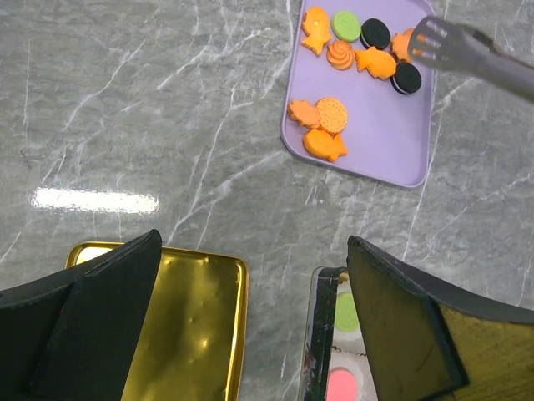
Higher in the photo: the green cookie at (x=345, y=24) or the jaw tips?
the green cookie at (x=345, y=24)
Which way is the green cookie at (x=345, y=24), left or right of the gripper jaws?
right
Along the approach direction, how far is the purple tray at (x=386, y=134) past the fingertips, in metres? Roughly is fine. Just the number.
0.28
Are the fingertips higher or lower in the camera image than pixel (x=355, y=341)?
higher
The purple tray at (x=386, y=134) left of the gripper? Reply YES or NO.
NO
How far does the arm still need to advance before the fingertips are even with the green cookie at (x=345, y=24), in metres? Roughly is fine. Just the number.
0.39
